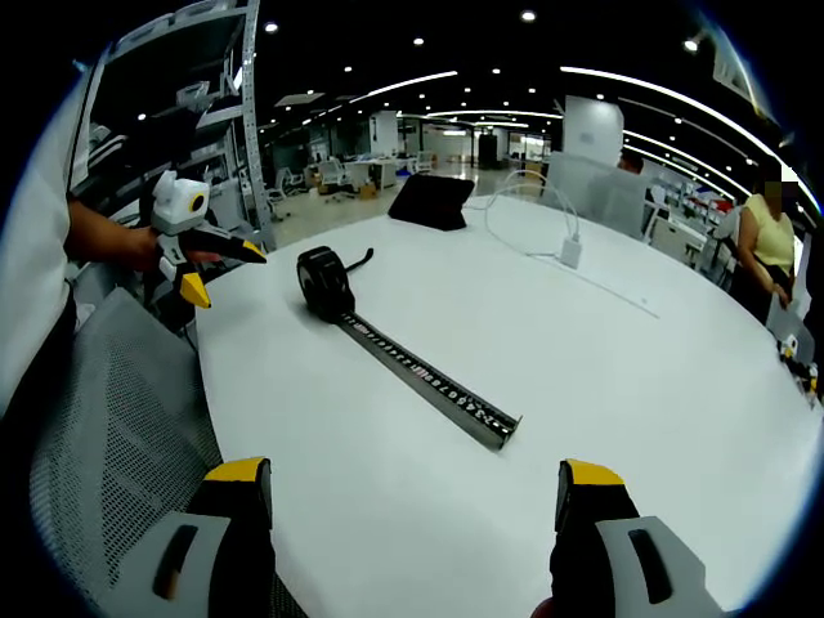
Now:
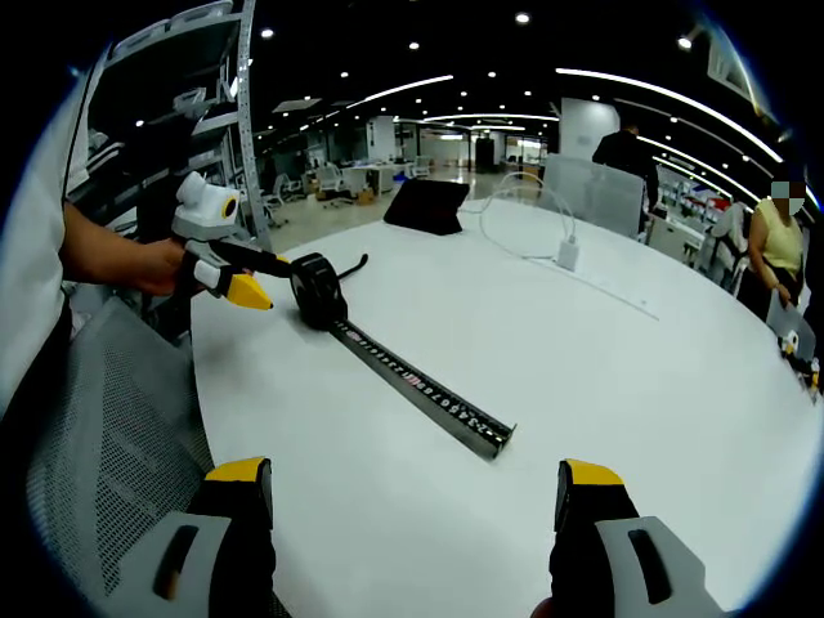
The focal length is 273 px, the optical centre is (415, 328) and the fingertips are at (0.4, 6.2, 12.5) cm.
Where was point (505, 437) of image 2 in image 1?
[511, 428]
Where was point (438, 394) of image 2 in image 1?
[446, 386]
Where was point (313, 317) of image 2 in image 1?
[321, 309]
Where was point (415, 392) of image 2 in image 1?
[423, 384]
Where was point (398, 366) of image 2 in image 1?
[406, 358]
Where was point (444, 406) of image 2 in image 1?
[452, 398]
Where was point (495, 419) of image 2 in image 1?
[501, 411]
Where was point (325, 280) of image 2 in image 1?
[333, 272]
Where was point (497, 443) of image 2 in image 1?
[503, 434]
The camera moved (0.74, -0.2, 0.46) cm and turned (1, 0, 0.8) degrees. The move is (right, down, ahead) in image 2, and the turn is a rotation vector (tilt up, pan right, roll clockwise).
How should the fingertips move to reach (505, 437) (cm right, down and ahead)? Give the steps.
Match in image 1: (511, 428)
Lens distortion: small
Corrected for the turn = (511, 428) rotated by (-1, 0, -0.8) degrees = (513, 432)
Shift in x = 513 - 505 = 8 px, too small to triangulate
Depth by eye ≈ 18.8 cm
Right of the camera ≈ 6.8 cm
Down from the camera ≈ 8.3 cm
From the fingertips = (right, down, depth) - fingertips = (6.8, 8.3, 18.8) - (0.4, 6.2, 12.5) = (6.4, 2.1, 6.3) cm
Would closing now pinch that exact spot? no
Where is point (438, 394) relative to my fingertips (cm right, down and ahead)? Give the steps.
Match in image 1: (446, 386)
Lens distortion: small
Corrected for the turn = (446, 386) rotated by (-1, 0, -0.8) degrees = (447, 391)
Shift in x = 447 - 438 = 9 px, too small to triangulate
Depth by eye ≈ 23.1 cm
Right of the camera ≈ 2.0 cm
Down from the camera ≈ 5.8 cm
From the fingertips = (right, down, depth) - fingertips = (2.0, 5.8, 23.1) - (0.4, 6.2, 12.5) = (1.6, -0.4, 10.6) cm
Would closing now pinch that exact spot? no
